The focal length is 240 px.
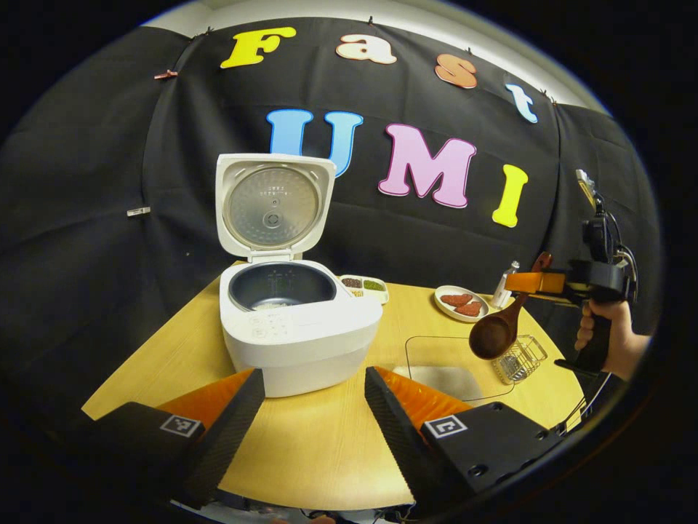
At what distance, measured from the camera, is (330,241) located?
80.2 cm

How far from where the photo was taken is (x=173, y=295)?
772 mm

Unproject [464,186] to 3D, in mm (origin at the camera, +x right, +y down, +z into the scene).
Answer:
(445, -316, 756)

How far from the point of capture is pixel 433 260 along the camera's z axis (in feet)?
2.754

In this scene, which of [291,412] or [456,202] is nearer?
[291,412]

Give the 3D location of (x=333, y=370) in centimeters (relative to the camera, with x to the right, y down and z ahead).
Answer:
(-1.8, 18.6, 31.9)

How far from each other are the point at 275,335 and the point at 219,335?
291mm

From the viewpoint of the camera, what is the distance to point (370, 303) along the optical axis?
332mm

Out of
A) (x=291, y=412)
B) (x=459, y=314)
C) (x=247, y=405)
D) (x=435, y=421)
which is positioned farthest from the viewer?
(x=459, y=314)

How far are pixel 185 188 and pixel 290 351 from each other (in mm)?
805

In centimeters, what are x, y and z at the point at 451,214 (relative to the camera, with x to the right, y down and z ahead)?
(38.2, -19.7, 78.7)

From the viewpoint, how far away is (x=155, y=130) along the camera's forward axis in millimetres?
513

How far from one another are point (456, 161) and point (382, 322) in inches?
26.93

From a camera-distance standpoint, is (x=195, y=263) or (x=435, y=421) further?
(x=195, y=263)

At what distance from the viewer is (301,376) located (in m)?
0.292

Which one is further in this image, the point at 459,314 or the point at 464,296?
the point at 464,296

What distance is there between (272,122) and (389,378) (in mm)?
859

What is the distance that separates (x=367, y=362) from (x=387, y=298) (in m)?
0.285

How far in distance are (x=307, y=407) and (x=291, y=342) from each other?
7.21 inches

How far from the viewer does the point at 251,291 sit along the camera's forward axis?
18.44 inches

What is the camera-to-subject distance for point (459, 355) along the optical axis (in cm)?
50.4

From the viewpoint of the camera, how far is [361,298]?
0.339m

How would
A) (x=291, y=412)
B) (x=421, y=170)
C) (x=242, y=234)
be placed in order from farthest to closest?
(x=421, y=170), (x=242, y=234), (x=291, y=412)
